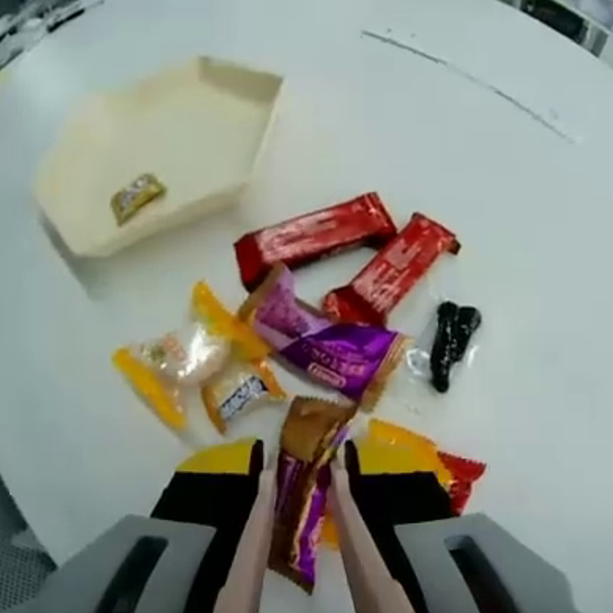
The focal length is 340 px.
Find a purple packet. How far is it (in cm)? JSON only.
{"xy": [352, 356], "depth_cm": 15.4}
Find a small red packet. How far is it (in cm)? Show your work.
Pixel: (386, 278)
Edge pixels: (374, 257), (406, 292)
Apparent size = sqrt((406 - 374)^2 + (292 - 257)^2) = 47 px
Actual size ≈ 2.6 cm
Distance from the camera = focal length * actual size / apparent size = 340 * 2.6 / 47 = 18.8 cm
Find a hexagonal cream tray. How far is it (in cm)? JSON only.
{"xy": [191, 126], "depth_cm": 24.3}
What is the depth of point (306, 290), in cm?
18.9
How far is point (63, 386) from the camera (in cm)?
16.8
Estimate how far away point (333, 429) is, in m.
0.124
